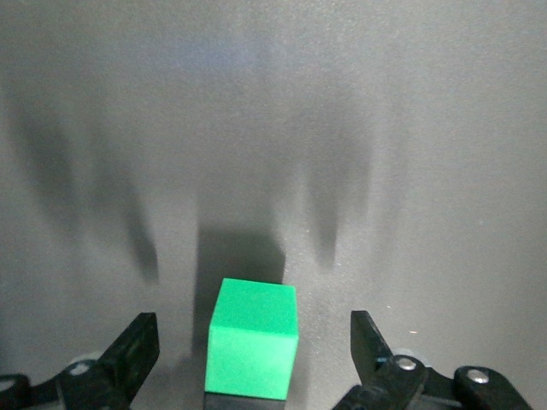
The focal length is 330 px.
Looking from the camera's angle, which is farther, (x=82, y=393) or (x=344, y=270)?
(x=344, y=270)

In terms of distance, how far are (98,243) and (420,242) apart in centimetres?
16.8

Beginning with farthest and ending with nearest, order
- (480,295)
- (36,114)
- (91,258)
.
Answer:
(480,295)
(91,258)
(36,114)

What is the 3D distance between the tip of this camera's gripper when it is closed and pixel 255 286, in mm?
23

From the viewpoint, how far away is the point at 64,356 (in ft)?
0.616

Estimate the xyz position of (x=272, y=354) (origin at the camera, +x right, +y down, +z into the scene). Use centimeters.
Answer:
(-0.2, 6.0, 13.7)

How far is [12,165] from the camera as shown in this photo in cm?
15.3

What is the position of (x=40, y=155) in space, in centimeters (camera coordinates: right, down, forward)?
(-11.0, -2.5, 15.3)

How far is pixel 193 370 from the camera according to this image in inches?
7.70

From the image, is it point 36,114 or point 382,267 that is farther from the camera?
point 382,267

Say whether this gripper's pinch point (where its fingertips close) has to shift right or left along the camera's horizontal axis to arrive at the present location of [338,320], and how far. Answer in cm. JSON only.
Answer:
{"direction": "right", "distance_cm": 4.6}

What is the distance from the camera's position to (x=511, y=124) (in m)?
0.160

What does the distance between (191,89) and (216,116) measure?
0.052ft

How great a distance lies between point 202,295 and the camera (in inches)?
7.10

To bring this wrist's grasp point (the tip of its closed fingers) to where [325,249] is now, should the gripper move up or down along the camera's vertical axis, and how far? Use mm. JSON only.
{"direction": "up", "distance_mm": 40}

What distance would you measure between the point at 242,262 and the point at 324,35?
4.55 inches

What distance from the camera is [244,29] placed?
0.463ft

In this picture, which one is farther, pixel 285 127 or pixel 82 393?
pixel 285 127

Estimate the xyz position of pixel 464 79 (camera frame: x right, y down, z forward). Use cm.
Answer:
(8.7, -6.0, 15.3)

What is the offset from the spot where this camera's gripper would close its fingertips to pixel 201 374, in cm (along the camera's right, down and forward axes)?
(-3.4, 3.7, 3.3)

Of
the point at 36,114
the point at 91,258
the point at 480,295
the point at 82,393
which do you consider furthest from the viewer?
the point at 480,295

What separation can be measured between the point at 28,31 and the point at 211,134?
8.5 cm

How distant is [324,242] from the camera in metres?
0.174

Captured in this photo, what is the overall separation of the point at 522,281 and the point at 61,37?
10.39 inches

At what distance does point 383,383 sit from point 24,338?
194 millimetres

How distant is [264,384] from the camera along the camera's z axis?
0.141 metres

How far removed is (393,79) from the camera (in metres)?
0.151
